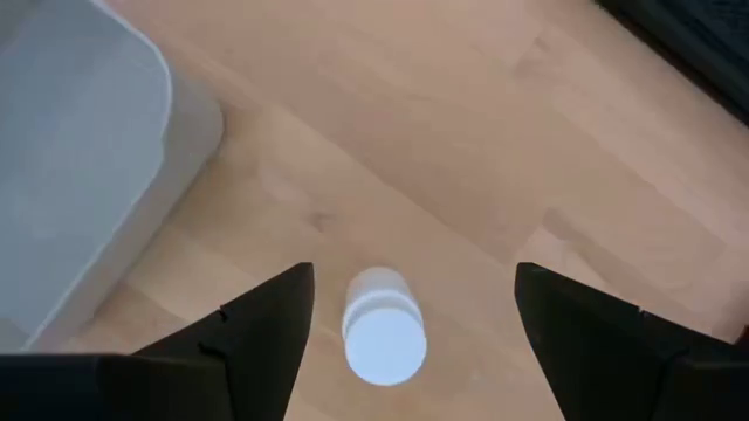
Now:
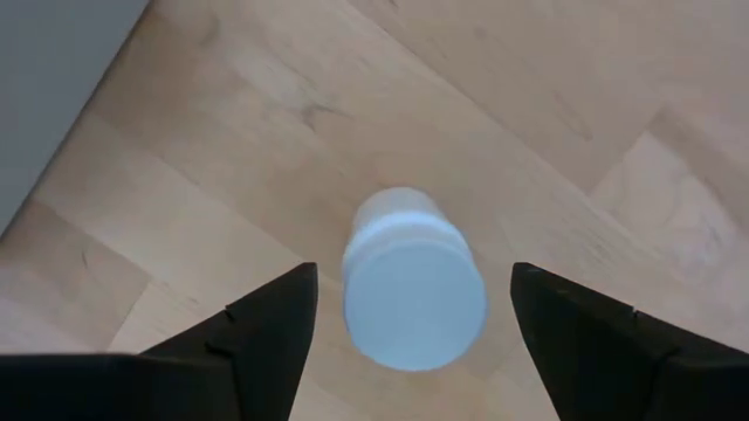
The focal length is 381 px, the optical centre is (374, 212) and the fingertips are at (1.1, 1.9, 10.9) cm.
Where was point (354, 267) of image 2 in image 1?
[354, 324]
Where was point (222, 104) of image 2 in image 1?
[259, 214]
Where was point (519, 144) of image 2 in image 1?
[456, 233]
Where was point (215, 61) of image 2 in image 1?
[256, 187]
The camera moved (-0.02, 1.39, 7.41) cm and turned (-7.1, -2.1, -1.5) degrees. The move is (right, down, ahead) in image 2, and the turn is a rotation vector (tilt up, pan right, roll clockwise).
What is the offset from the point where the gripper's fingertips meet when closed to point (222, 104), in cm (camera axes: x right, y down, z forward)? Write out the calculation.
Same point in image 1: (259, 214)
Lens distortion: small
Corrected for the turn = (259, 214) rotated by (7.1, 2.1, 1.5) degrees = (274, 164)
Shift in y = 164 - 104 = 60 px
Pixels from centre = 164 - 212 = -48 px
Depth = (focal length * move down - pixels from centre * move ahead) / shift = (381 * 1.39 - (-48) * 7.41) / 60 = (529.59 - (-355.68)) / 60 = 885.27 / 60 = 14.8 cm
Right of the camera = (x - centre x) * depth / focal length = (222 - 374) * 14.8 / 381 = -5.9 cm
Down from the camera = (y - centre y) * depth / focal length = (104 - 212) * 14.8 / 381 = -4.2 cm
From the fingertips = (right, down, depth) - fingertips = (-5.9, -4.2, 14.8) - (1.1, 1.9, 10.9) = (-7.0, -6.1, 3.9) cm
Would closing now pinch that exact spot? no
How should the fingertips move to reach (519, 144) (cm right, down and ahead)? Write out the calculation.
Same point in image 1: (456, 233)
Lens distortion: small
Corrected for the turn = (456, 233) rotated by (7.1, 2.1, 1.5) degrees = (471, 188)
Shift in x = 471 - 519 = -48 px
Pixels from centre = 471 - 374 = 97 px
Depth = (focal length * move right - pixels from centre * move ahead) / shift = (381 * (-0.02) - 97 * 7.41) / (-48) = (-7.62 - 718.77) / (-48) = -726.39 / (-48) = 15.1 cm
Right of the camera = (x - centre x) * depth / focal length = (519 - 374) * 15.1 / 381 = 5.7 cm
Down from the camera = (y - centre y) * depth / focal length = (144 - 212) * 15.1 / 381 = -2.7 cm
From the fingertips = (right, down, depth) - fingertips = (5.7, -2.7, 15.1) - (1.1, 1.9, 10.9) = (4.6, -4.6, 4.2) cm
Would closing now pinch that exact spot? no
